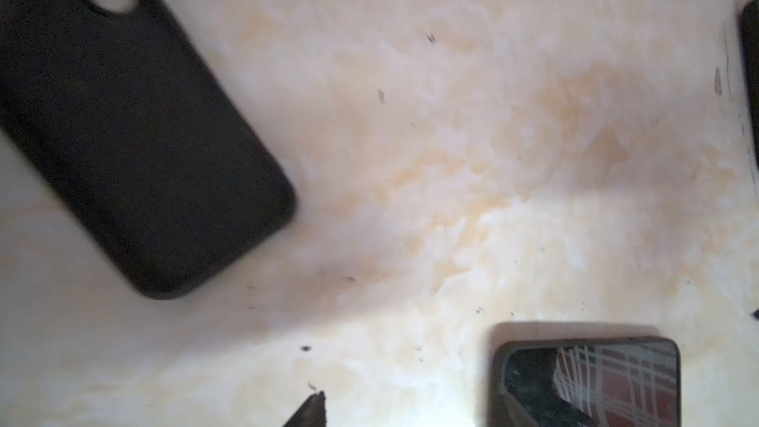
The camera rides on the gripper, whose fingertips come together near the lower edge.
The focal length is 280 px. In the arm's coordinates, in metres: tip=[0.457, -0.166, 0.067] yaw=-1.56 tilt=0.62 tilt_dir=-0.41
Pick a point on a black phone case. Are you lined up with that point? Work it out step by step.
Black phone case: pixel (122, 118)
Going straight down, the gripper lands at: (375, 364)
Offset right in the picture ≈ -0.111 m
Offset up in the picture ≈ 0.105 m
Picture right, in the arm's axes = (cos(yaw), sin(yaw)) = (cos(-1.56), sin(-1.56)) = (0.011, -1.000)
Picture up, in the arm's axes = (-sin(yaw), cos(yaw)) = (1.000, 0.011)
Move = offset right × picture right + offset up × picture up = -0.111 × (0.011, -1.000) + 0.105 × (1.000, 0.011) = (0.104, 0.112) m
Goal = tip + move = (0.457, -0.166) + (0.104, 0.112) = (0.561, -0.054) m
Length of the move = √(0.104² + 0.112²) = 0.153 m
Lined up (within 0.02 m)? 0.153 ≥ 0.02, so no
